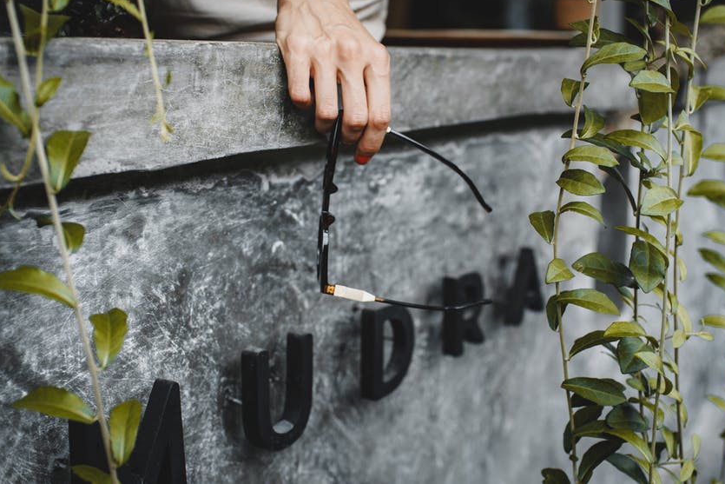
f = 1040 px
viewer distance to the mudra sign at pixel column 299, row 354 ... 79 centimetres
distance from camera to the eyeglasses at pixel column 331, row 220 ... 72 centimetres
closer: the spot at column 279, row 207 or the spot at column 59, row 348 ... the spot at column 59, row 348
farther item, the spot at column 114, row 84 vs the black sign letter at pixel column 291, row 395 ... the black sign letter at pixel column 291, row 395
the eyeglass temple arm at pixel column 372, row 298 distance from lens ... 74 centimetres
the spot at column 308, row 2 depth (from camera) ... 71 centimetres
